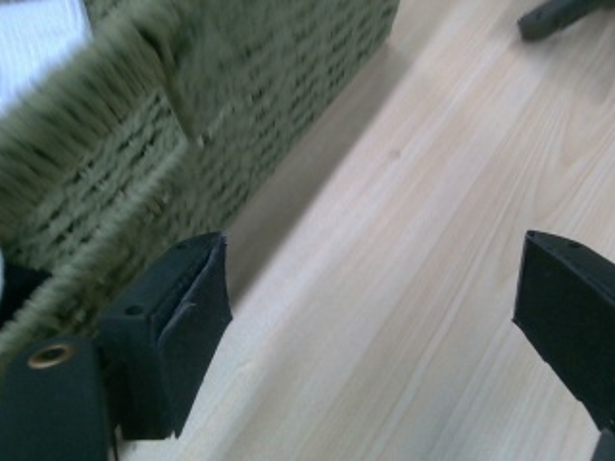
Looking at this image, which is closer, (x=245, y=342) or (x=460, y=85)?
(x=245, y=342)

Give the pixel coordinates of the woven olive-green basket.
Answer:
[164,123]

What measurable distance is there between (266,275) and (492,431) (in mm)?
120

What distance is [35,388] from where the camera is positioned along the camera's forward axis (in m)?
0.058

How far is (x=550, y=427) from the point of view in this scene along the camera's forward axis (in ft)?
0.584

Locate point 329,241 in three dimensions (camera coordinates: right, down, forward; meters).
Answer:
(0.011, 0.005, 0.196)

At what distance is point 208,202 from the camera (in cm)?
15.7

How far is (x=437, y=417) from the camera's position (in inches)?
6.90

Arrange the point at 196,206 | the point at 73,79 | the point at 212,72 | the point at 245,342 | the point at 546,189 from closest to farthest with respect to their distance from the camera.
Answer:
the point at 73,79 < the point at 212,72 < the point at 196,206 < the point at 245,342 < the point at 546,189

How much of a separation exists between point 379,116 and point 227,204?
0.099 meters

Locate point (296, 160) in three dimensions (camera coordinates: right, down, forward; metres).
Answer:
(-0.005, -0.035, 0.207)

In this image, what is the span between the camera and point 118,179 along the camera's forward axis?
19.1cm

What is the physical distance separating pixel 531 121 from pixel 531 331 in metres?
0.182

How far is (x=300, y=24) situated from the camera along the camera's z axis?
0.139 meters

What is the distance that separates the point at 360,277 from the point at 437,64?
13.8cm

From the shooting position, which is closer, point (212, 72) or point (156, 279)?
point (156, 279)

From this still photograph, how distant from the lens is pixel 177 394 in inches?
2.91

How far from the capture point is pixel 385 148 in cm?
21.5
